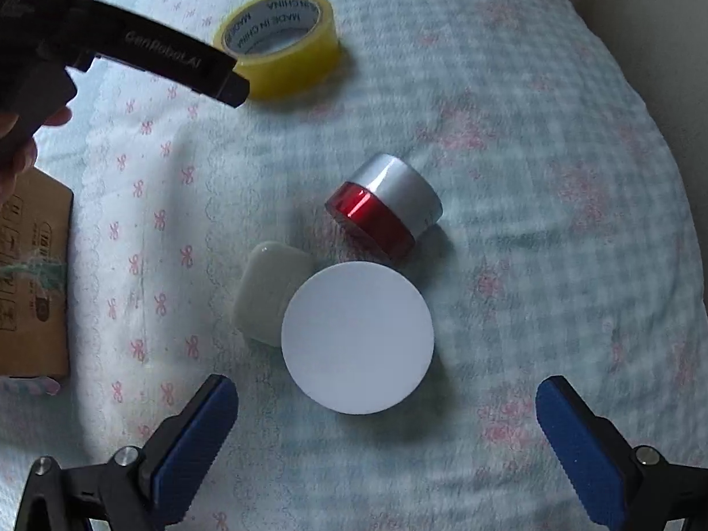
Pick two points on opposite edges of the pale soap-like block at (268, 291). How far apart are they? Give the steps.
Physical size: about 5.9 cm
Edge pixels: (246, 338), (290, 246)
Size in pixels = sqrt((290 - 246)^2 + (338 - 246)^2) = 102 px
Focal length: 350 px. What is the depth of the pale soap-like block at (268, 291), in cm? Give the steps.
Distance = focal length * physical size / size in pixels = 350 * 5.9 / 102 = 20.2 cm
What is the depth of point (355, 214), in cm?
17.1
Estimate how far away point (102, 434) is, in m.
0.181
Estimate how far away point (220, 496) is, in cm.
17.8
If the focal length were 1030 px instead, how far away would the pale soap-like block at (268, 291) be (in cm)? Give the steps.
Distance = focal length * physical size / size in pixels = 1030 * 5.9 / 102 = 59.6 cm
